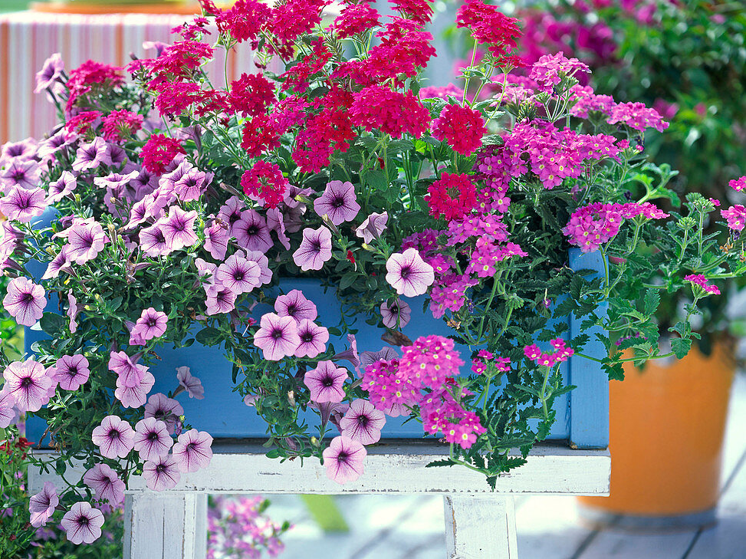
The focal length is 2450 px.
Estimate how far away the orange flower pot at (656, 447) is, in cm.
447.1
